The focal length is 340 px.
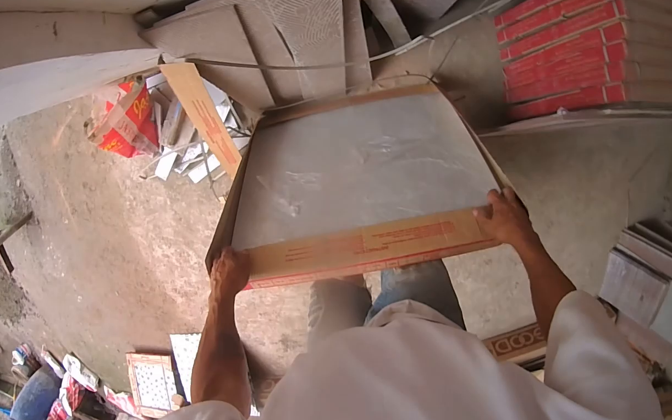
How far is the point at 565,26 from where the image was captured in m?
0.577

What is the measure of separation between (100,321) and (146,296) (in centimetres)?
69.2

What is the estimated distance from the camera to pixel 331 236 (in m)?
0.683

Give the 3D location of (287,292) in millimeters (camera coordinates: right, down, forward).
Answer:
(-218, 369, 1484)

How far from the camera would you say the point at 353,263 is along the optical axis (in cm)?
64.5

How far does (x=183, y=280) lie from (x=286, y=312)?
1.708 ft

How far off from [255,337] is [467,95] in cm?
148.6

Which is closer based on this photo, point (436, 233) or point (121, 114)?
point (436, 233)

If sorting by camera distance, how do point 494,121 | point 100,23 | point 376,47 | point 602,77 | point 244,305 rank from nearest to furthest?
point 100,23, point 602,77, point 376,47, point 494,121, point 244,305

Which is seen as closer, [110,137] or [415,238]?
[415,238]

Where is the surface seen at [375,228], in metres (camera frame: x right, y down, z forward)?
(0.078, 0.038, 0.674)

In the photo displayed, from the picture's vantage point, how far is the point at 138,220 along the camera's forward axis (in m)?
1.362

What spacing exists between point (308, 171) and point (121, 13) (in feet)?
1.880

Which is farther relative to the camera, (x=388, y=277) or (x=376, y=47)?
(x=376, y=47)

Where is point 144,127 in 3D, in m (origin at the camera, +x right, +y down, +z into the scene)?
(-0.676, -0.289, 1.033)

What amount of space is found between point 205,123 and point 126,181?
2.401ft

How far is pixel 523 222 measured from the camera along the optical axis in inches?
20.62

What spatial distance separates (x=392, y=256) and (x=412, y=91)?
0.614 metres

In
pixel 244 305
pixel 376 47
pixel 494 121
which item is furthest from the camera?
pixel 244 305

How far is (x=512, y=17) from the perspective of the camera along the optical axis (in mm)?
801

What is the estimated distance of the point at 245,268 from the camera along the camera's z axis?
1.996ft

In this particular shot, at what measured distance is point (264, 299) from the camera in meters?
1.512

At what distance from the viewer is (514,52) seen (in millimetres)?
892
